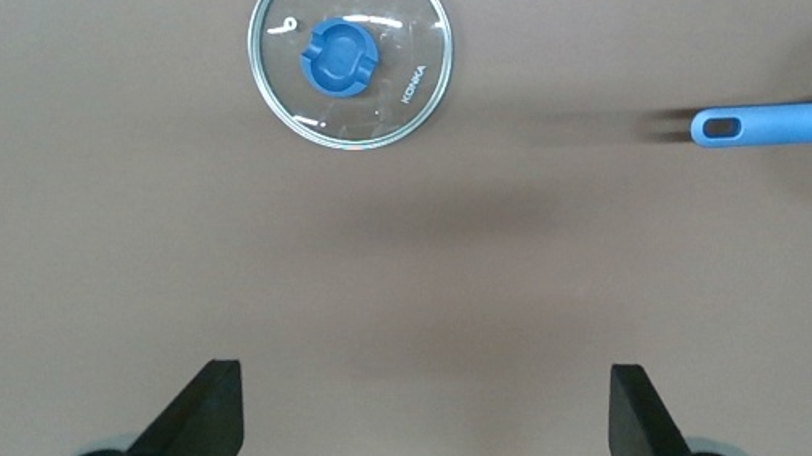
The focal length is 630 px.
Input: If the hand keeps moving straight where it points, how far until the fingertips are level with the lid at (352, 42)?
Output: 33.4 cm
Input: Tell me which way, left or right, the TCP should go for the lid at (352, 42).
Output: Left
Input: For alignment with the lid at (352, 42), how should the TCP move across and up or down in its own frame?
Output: Left 8.2 cm; up 10.9 cm
